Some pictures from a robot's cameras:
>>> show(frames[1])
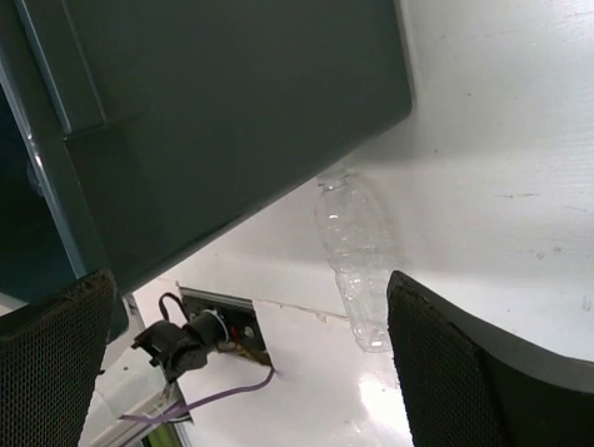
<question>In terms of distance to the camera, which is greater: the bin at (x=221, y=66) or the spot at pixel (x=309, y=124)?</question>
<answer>spot at pixel (x=309, y=124)</answer>
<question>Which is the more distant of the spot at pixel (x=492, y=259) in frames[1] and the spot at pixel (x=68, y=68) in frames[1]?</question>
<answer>spot at pixel (x=492, y=259) in frames[1]</answer>
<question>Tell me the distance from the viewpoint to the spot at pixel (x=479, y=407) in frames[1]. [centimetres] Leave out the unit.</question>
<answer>8</answer>
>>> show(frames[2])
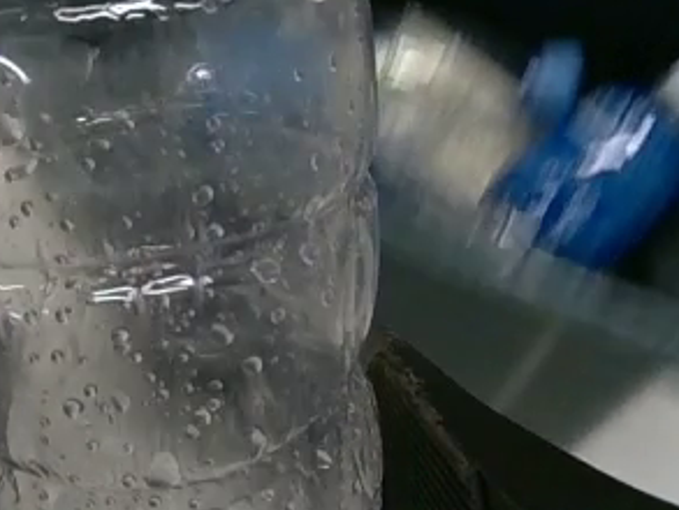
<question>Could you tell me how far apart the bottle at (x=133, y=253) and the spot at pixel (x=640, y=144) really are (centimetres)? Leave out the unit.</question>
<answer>35</answer>
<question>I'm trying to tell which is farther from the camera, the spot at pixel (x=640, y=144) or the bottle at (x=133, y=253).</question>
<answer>spot at pixel (x=640, y=144)</answer>
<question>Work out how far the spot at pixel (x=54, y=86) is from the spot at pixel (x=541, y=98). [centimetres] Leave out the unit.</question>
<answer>36</answer>
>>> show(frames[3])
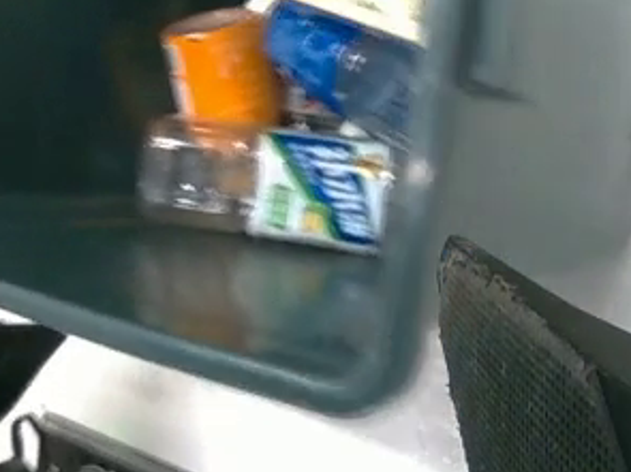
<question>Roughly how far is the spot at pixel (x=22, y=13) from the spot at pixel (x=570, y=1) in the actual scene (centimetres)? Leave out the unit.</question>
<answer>30</answer>
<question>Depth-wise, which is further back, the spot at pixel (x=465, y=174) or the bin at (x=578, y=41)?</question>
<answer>bin at (x=578, y=41)</answer>
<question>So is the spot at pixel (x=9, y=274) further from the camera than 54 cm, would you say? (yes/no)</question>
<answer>No</answer>
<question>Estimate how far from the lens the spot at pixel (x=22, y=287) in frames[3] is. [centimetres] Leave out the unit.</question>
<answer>31</answer>
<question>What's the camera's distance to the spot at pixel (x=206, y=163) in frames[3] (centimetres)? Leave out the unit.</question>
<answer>48</answer>
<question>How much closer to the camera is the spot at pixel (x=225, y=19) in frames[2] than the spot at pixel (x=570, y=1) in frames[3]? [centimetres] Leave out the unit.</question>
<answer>20</answer>
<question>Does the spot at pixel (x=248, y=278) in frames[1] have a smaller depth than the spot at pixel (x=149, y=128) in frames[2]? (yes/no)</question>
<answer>No</answer>
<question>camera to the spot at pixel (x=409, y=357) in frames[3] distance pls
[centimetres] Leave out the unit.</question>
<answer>23</answer>
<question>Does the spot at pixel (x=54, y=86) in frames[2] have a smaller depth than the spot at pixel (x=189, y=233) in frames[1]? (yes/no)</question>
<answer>Yes</answer>
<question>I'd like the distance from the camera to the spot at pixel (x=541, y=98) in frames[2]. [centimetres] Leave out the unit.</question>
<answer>44</answer>
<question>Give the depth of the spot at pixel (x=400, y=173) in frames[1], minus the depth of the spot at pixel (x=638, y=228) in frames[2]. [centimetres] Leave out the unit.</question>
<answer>7</answer>
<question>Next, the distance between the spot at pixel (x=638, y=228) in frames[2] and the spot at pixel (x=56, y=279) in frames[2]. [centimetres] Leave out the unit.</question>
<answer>35</answer>
